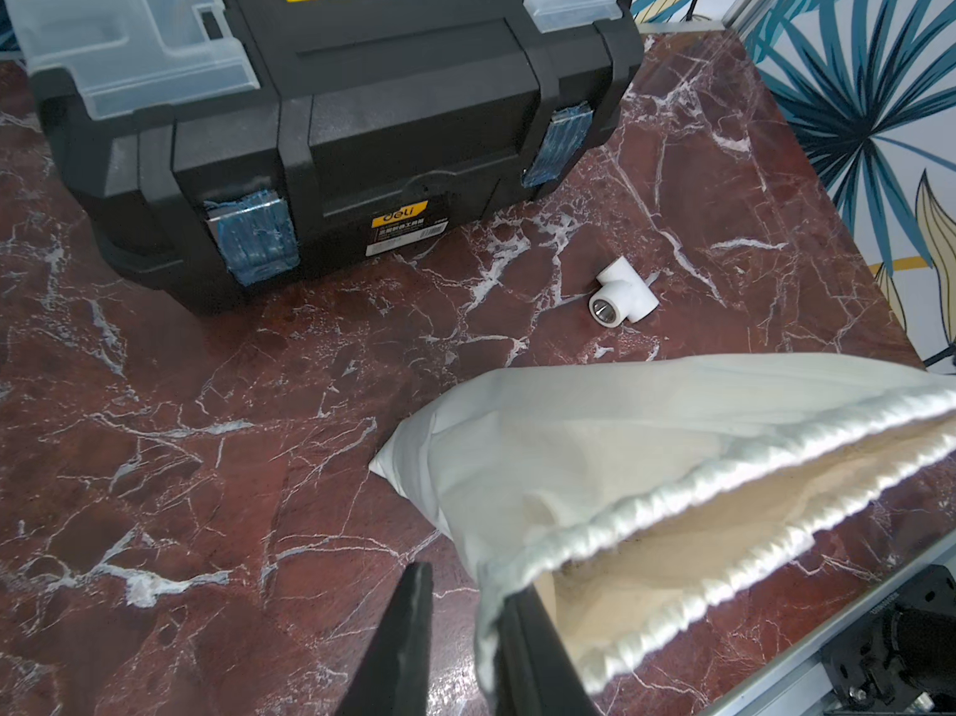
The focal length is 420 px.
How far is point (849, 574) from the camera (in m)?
0.441
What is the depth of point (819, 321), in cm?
53.9
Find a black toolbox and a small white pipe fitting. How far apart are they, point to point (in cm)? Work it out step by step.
Black toolbox: pixel (276, 133), depth: about 23.3 cm
Small white pipe fitting: pixel (623, 300), depth: about 42.8 cm
Offset in the image plane: about 27.5 cm
Depth offset = 42.8 - 23.3 = 19.5 cm
Distance = sqrt(offset in the image plane^2 + depth offset^2) = sqrt(27.5^2 + 19.5^2) = 33.7 cm
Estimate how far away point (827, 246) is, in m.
0.585
